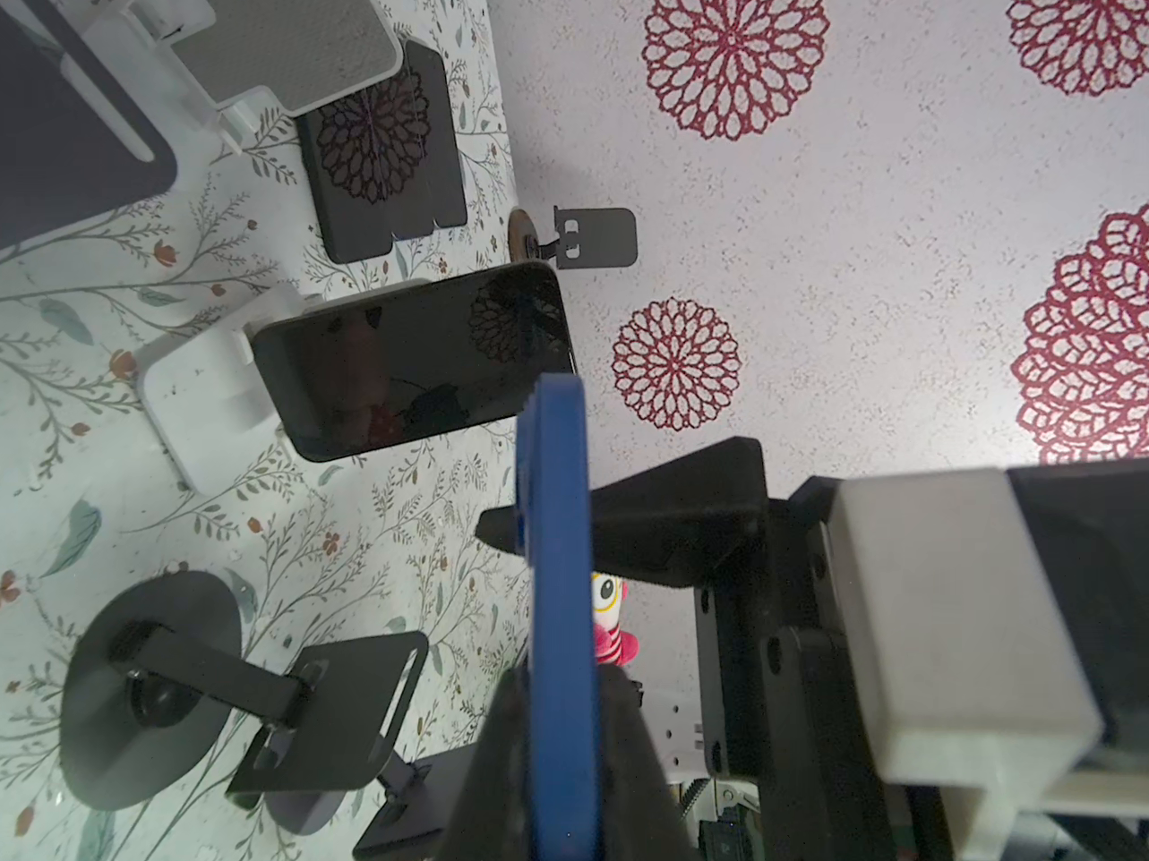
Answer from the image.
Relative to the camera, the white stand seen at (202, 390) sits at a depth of 28.5 centimetres.
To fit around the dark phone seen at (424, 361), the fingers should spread 7.2 centimetres.
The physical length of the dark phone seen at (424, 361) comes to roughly 14.5 centimetres.
